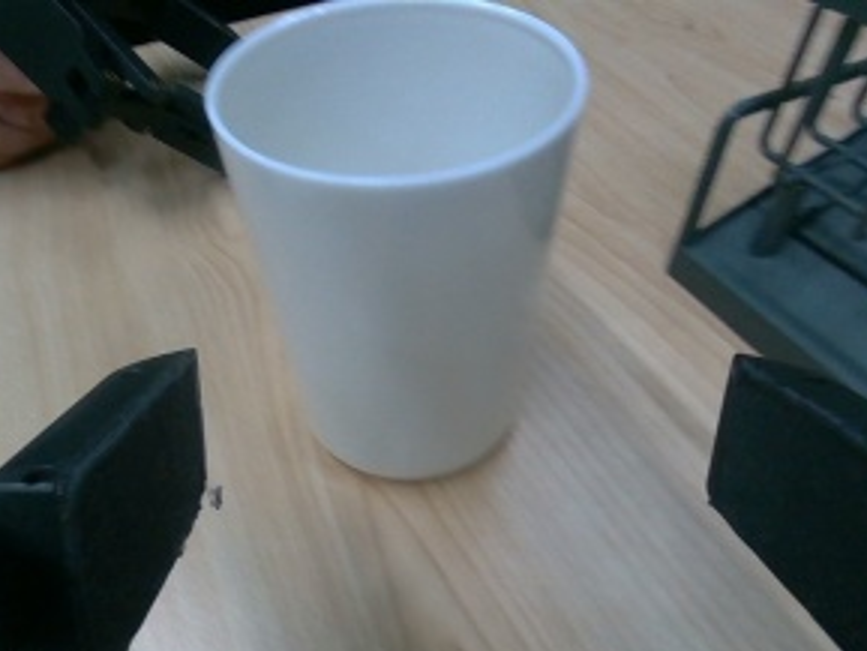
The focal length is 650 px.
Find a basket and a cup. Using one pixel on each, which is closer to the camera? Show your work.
Basket: at (865, 256), depth ≈ 19.5 cm
Cup: at (403, 238), depth ≈ 11.0 cm
Compare the depths: 11.0 < 19.5
Answer: cup
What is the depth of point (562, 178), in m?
0.121
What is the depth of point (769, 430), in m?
0.084
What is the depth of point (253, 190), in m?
0.114
